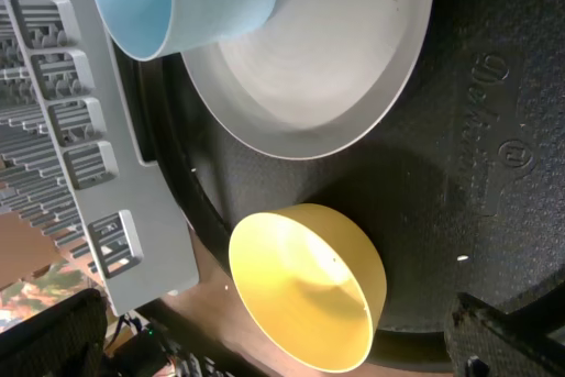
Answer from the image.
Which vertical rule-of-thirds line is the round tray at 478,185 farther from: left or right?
Left
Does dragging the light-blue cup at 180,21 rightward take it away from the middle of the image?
No
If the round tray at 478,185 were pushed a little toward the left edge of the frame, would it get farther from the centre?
No
